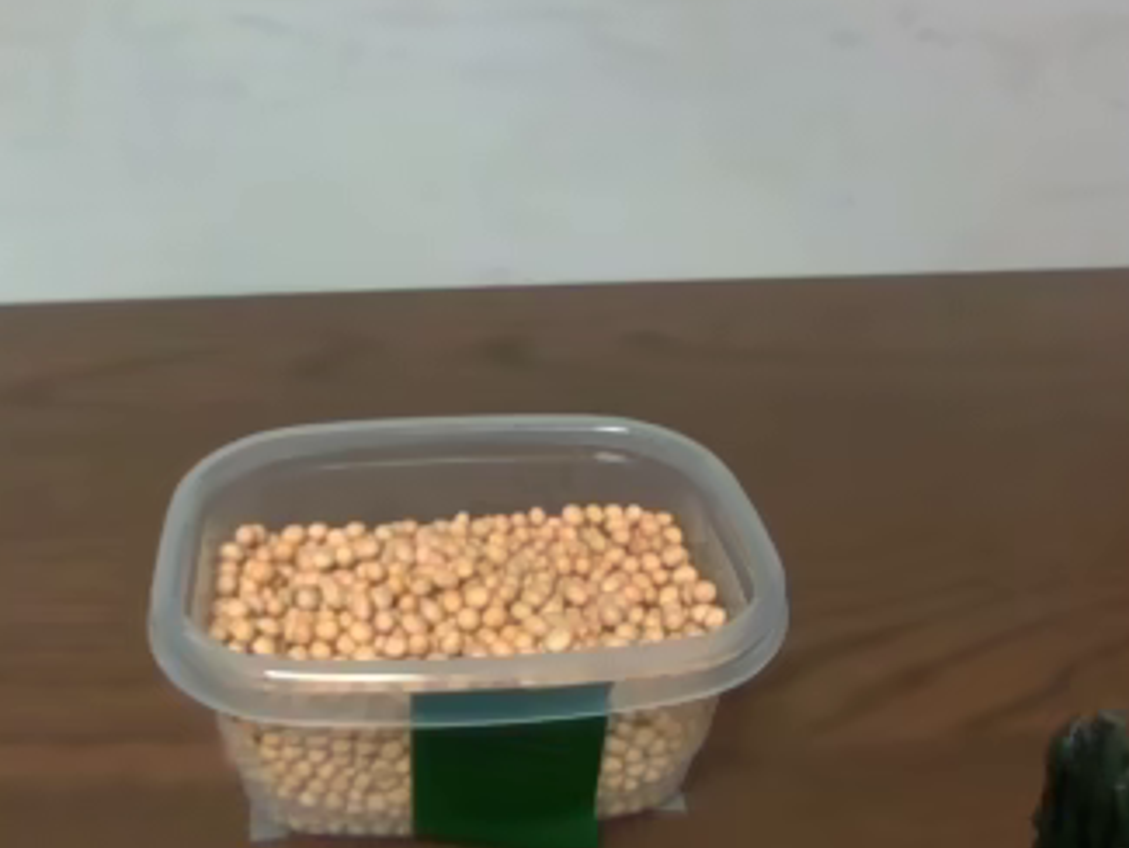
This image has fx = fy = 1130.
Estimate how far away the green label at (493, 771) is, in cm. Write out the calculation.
Physical size ≈ 4.7 cm
Endpoints: (411, 771), (599, 771)
Size in the image = 599 - 411 = 188 px
Depth = focal length * physical size / size in the image = 1130 * 4.7 / 188 = 28.2 cm
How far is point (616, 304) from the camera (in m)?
0.605
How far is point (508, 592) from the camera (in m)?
0.301
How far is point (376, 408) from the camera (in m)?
0.506
